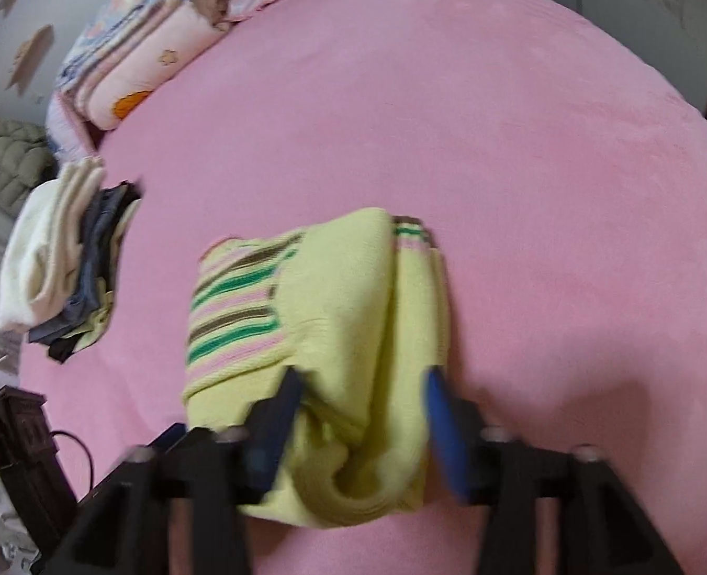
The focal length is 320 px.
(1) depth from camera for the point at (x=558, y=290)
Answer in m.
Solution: 0.155
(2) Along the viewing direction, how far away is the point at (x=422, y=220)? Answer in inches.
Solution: 8.3
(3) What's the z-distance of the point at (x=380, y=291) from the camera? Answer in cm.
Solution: 16.6
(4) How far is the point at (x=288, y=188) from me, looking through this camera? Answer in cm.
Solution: 28.5
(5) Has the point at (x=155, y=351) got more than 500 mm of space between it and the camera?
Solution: No
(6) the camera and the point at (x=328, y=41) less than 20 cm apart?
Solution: No
